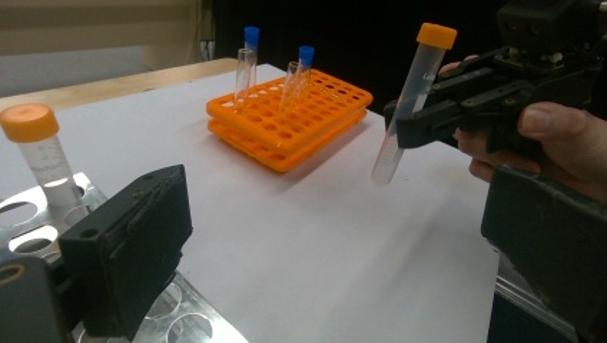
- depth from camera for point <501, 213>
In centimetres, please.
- approximately 8.6 cm
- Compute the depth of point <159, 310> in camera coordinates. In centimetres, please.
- approximately 14.1 cm
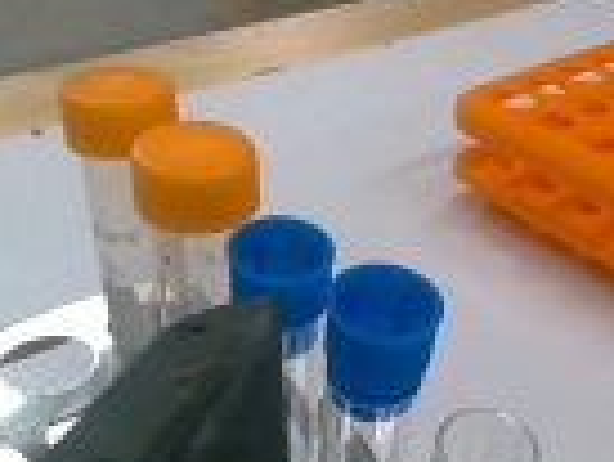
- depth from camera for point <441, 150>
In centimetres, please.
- approximately 45.6 cm
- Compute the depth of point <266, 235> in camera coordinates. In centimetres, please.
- approximately 15.7 cm
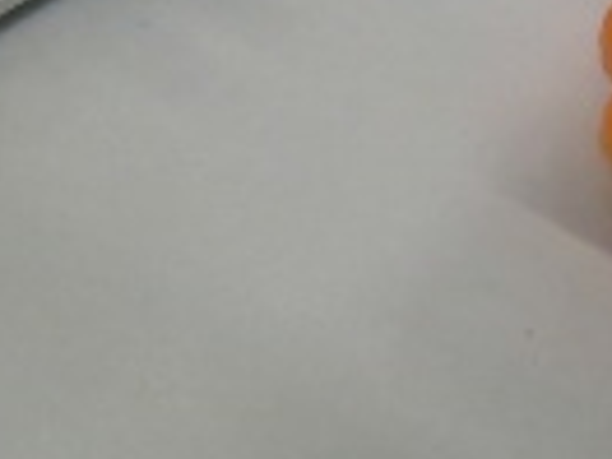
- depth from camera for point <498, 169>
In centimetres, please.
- approximately 25.5 cm
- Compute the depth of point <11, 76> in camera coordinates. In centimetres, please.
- approximately 29.8 cm
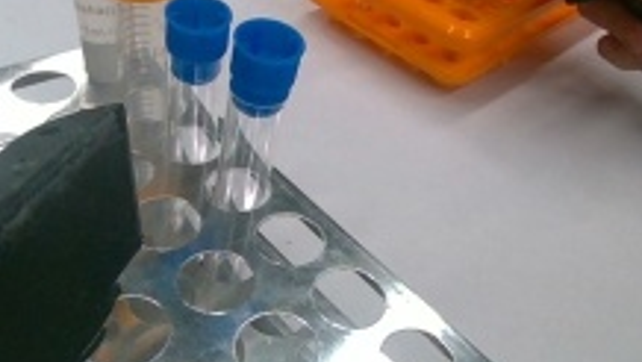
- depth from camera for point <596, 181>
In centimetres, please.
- approximately 33.3 cm
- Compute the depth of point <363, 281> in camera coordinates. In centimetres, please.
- approximately 17.4 cm
